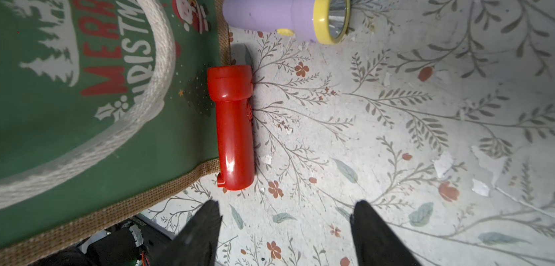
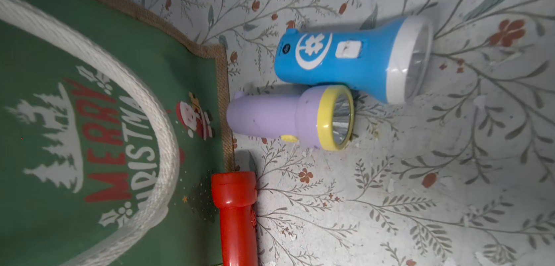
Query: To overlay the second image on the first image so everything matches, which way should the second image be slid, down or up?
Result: Up
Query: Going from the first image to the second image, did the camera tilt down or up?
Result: Up
